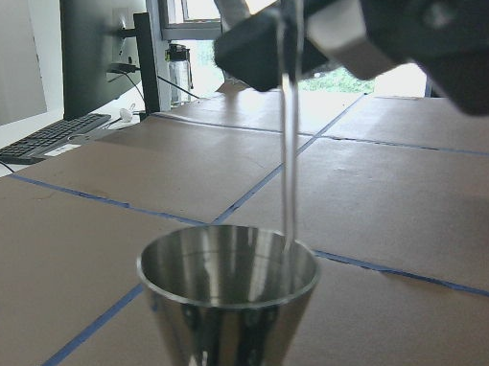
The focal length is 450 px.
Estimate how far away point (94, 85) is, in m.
1.017
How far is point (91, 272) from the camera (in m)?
0.464
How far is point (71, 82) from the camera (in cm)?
91.5
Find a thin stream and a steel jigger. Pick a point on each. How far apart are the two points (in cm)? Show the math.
Thin stream: at (292, 137), depth ~ 15.5 cm
Steel jigger: at (225, 309), depth ~ 13.9 cm
Offset across the image ~ 6.0 cm
Depth offset = 15.5 - 13.9 = 1.6 cm
Total distance = sqrt(offset across the image**2 + depth offset**2) = sqrt(6.0**2 + 1.6**2) = 6.2 cm
